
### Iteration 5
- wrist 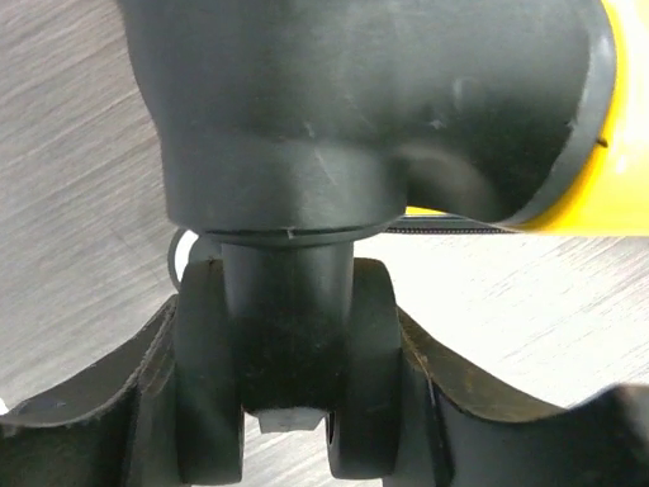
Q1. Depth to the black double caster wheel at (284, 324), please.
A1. About 88 mm.

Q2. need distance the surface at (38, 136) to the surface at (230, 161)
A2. About 247 mm apart.

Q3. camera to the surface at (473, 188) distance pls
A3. The surface at (473, 188) sits about 87 mm away.

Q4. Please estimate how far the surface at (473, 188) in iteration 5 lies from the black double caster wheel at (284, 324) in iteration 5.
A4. They're about 40 mm apart.

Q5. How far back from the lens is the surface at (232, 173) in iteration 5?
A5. Around 73 mm.


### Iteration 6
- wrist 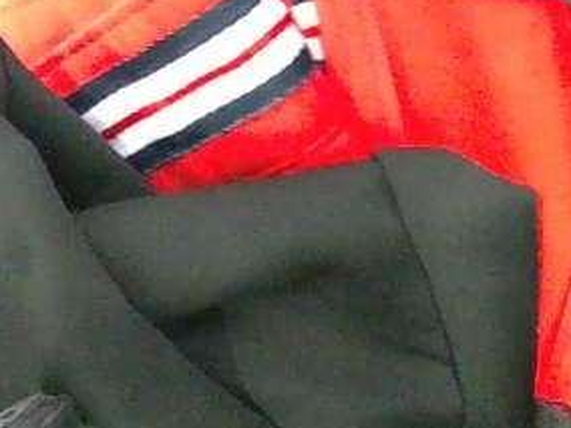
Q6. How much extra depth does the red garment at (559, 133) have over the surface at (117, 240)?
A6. The red garment at (559, 133) sits 23 mm further back.


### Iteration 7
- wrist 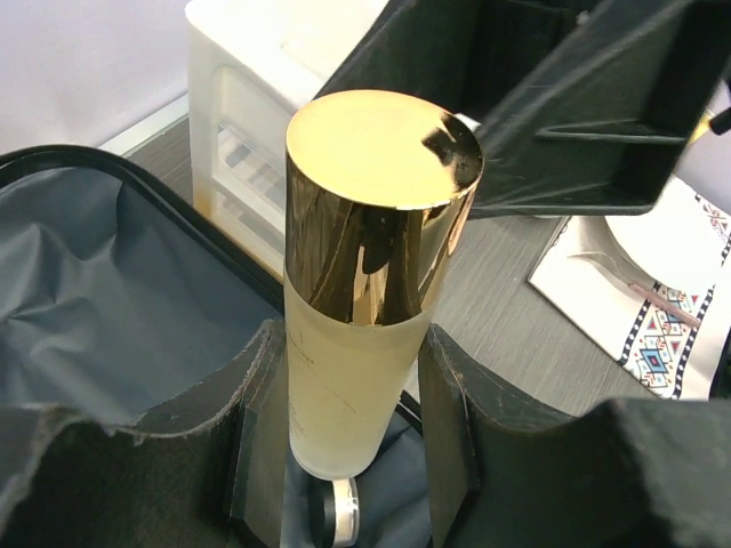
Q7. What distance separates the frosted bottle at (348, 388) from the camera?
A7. The frosted bottle at (348, 388) sits about 139 mm away.

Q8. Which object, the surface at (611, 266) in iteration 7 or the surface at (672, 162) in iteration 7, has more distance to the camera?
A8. The surface at (611, 266) in iteration 7 is farther.

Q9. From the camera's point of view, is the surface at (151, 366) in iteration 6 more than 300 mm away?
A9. no

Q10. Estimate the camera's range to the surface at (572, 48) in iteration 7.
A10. The surface at (572, 48) in iteration 7 sits about 119 mm away.

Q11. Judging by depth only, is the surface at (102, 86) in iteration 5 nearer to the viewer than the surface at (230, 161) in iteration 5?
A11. no

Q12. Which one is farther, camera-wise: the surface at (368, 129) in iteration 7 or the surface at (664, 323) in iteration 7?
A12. The farther one is the surface at (664, 323) in iteration 7.

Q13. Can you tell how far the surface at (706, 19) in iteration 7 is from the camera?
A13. I'd say 121 mm.

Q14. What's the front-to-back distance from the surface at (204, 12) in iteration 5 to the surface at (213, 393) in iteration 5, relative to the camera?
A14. Around 28 mm, I think.

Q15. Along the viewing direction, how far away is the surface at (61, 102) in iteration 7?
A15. It's 381 mm away.

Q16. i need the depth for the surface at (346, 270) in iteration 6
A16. Its depth is about 133 mm.

